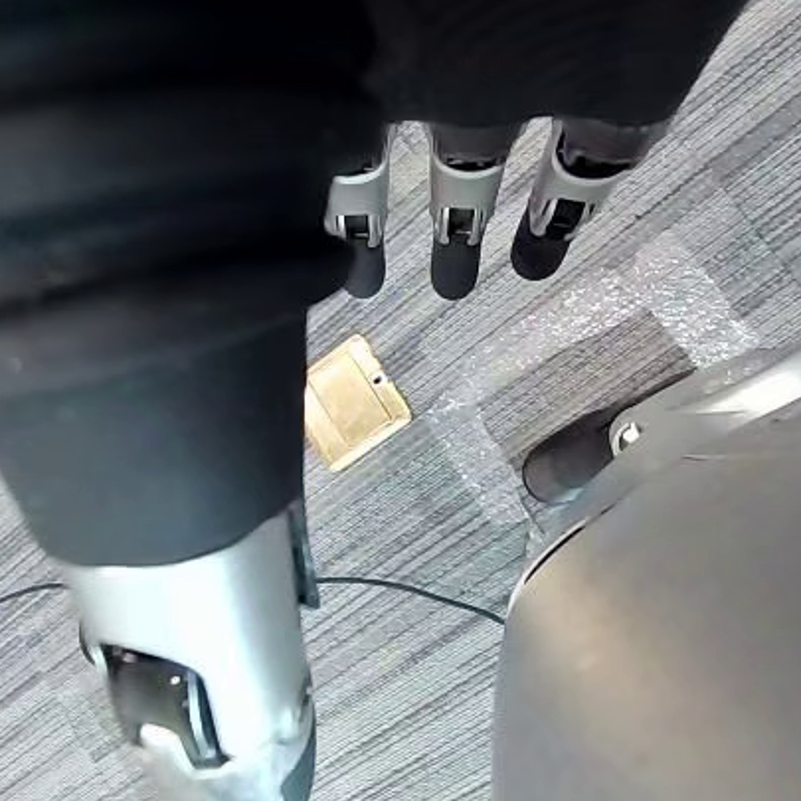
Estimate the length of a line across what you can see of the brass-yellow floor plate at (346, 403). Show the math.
Actual size ≈ 10.6 cm
Edge pixels: (318, 361), (374, 445)
Size in pixels = √((374 − 318)² + (445 − 361)²) = 101 px
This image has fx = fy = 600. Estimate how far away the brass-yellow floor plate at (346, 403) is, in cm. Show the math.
Distance from the camera = focal length × actual size ÷ size in pixels = 600 × 10.6 ÷ 101 = 63.0 cm
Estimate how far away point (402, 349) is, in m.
0.600
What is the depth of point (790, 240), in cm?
50.6
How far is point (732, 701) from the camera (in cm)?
7.4
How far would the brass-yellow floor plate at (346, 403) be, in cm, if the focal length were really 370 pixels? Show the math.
Distance from the camera = focal length × actual size ÷ size in pixels = 370 × 10.6 ÷ 101 = 38.8 cm
